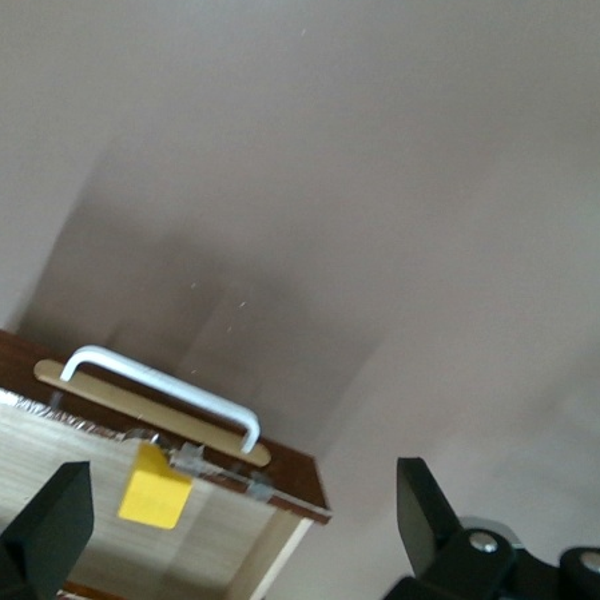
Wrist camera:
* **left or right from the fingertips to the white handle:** left
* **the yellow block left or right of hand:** left
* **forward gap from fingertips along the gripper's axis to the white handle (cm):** 23.3
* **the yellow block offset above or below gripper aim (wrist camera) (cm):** down by 14.0
